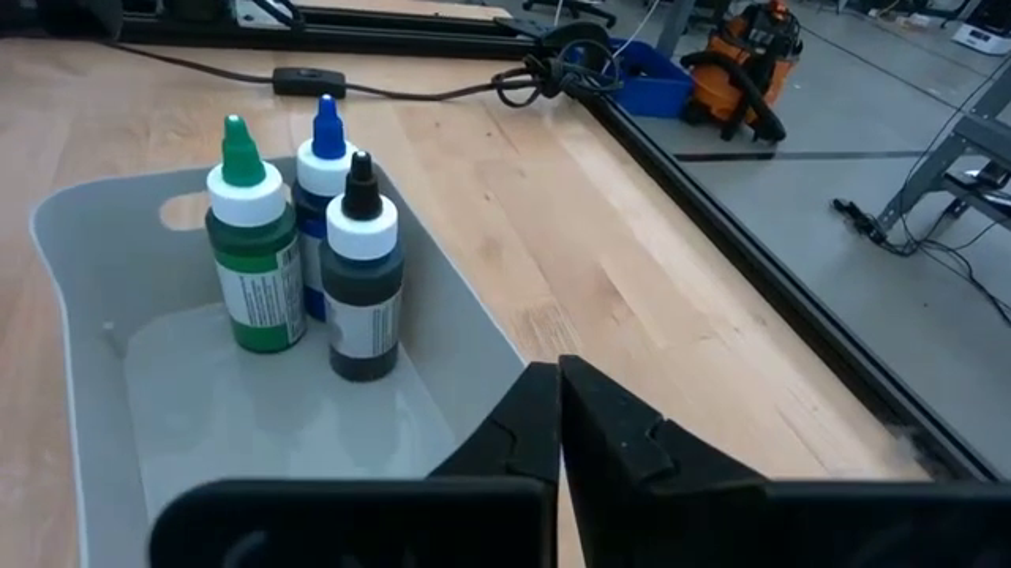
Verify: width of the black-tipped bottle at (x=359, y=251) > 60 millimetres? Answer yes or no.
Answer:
No.
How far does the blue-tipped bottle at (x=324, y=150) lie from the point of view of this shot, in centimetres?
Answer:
Close to 21.2 centimetres.
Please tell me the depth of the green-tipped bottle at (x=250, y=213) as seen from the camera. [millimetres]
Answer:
199 millimetres, roughly.
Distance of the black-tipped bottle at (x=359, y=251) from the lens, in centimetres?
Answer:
Around 20.1 centimetres.
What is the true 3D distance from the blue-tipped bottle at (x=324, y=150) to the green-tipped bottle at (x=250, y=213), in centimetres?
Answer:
3.9 centimetres or so.
